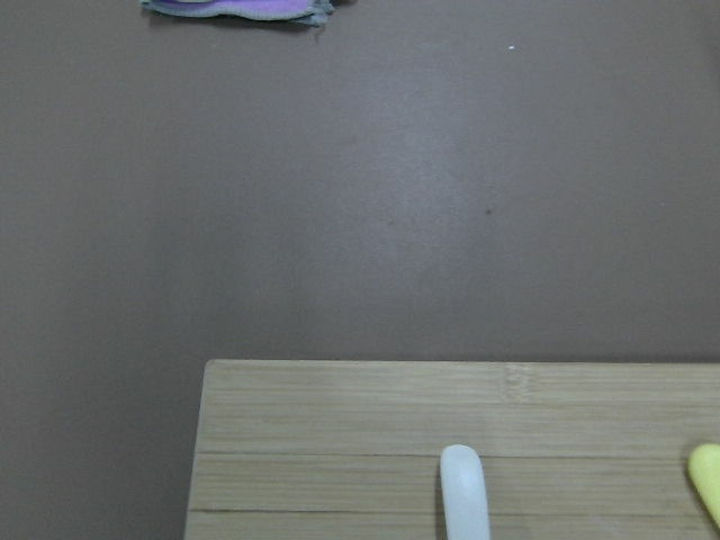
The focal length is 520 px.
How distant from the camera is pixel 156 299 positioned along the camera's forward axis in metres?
0.268

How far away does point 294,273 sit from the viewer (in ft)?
0.900

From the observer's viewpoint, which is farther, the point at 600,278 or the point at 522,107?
the point at 522,107

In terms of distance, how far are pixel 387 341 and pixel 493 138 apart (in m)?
0.139

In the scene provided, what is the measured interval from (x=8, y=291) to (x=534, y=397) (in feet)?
0.877

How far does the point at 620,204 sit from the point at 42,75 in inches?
13.96

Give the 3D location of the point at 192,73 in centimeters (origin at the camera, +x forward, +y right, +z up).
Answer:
(32.3, -10.5, 12.1)

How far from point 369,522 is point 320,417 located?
0.047 metres

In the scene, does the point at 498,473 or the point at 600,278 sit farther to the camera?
the point at 600,278

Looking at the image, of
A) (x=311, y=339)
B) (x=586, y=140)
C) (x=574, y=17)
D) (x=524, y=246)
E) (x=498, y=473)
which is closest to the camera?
(x=498, y=473)

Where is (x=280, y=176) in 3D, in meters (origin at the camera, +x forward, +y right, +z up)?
(0.297, -0.046, 0.053)

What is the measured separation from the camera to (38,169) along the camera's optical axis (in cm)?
29.6

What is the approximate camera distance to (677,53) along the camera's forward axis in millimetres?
336

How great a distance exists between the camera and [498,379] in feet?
0.780

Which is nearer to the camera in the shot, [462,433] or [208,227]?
[462,433]

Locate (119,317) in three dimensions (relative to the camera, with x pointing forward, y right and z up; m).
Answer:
(0.264, -0.123, -0.025)

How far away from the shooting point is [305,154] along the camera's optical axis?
11.90 inches

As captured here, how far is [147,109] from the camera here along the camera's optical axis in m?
0.312

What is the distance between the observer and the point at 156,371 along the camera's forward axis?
254mm

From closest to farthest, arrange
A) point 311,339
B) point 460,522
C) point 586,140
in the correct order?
point 460,522 → point 311,339 → point 586,140

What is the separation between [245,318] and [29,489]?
121mm

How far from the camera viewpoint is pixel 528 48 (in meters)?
0.335

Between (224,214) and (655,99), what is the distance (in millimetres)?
270
